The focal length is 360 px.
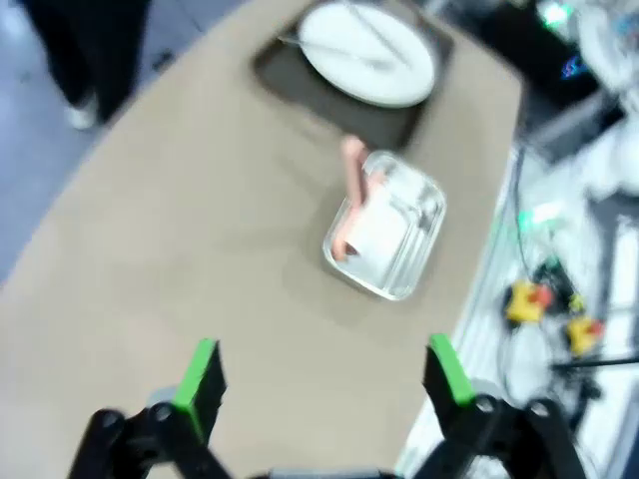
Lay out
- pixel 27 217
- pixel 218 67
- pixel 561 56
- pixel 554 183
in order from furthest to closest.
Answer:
pixel 561 56
pixel 27 217
pixel 554 183
pixel 218 67

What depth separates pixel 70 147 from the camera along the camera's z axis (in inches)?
47.32

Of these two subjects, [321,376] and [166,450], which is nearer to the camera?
[166,450]

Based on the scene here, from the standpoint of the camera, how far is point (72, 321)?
37.6 cm

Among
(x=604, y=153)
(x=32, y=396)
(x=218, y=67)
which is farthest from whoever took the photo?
(x=604, y=153)

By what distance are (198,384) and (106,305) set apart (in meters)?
0.365

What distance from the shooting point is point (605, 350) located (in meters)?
0.738

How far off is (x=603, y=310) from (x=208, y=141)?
105.8cm

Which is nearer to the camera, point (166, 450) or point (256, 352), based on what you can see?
point (166, 450)

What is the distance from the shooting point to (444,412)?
0.106 metres

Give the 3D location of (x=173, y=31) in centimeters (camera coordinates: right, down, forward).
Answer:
(-71.4, -105.0, 146.5)

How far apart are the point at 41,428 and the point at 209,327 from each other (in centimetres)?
28.3

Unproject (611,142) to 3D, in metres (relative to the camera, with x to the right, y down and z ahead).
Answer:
(0.620, -0.218, 0.565)

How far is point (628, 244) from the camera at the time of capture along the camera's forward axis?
877mm

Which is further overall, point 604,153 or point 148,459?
point 604,153

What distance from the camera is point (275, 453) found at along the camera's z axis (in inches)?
15.84

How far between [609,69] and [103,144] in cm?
210.5

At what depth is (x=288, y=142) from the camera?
0.516 meters

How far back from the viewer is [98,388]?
36.6 cm

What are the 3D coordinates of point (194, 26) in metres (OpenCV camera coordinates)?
(-0.620, -1.089, 1.503)

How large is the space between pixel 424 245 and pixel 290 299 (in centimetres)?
19.5

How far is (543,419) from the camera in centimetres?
8.0

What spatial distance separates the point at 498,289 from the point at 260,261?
1.786 feet
